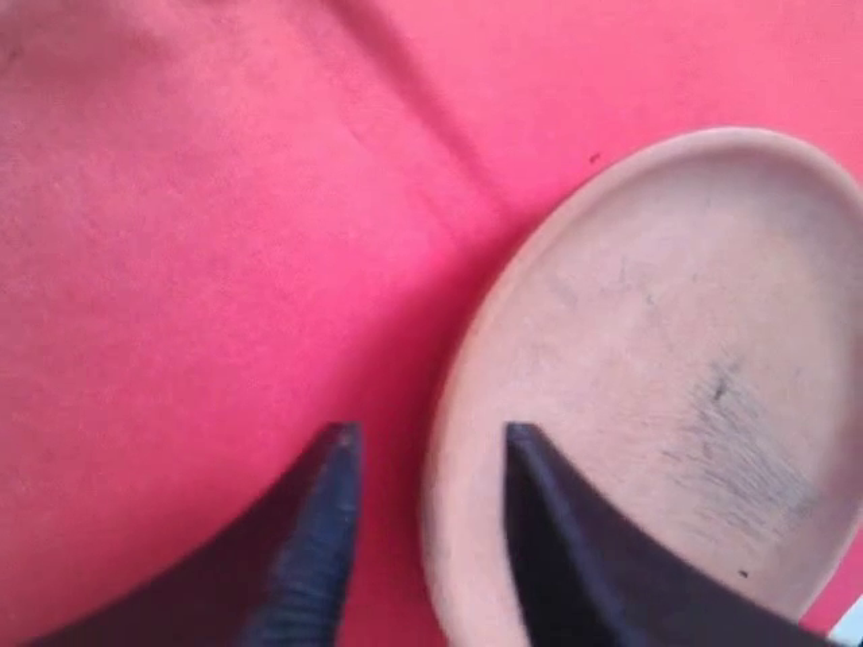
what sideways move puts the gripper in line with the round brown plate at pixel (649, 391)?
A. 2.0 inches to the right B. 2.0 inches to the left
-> A
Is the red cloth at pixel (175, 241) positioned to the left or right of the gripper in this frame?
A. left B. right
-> A
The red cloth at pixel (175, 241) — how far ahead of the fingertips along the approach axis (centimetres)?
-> 1.2 centimetres
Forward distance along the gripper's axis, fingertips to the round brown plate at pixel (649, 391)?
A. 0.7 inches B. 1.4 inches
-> B
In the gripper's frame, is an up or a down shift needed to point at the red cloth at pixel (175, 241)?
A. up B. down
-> A
